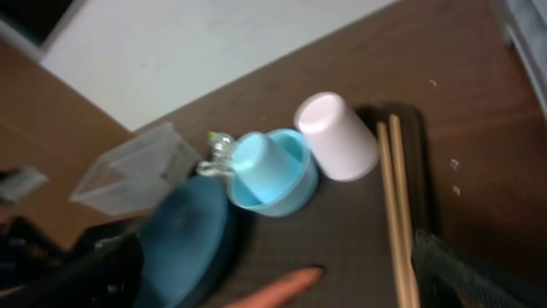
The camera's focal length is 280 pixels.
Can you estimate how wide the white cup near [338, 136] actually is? 6 centimeters.
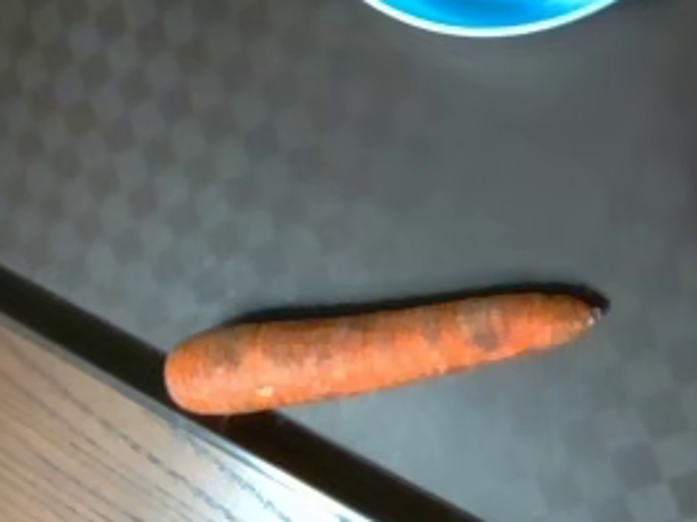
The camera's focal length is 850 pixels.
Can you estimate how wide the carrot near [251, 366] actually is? 2 centimeters.
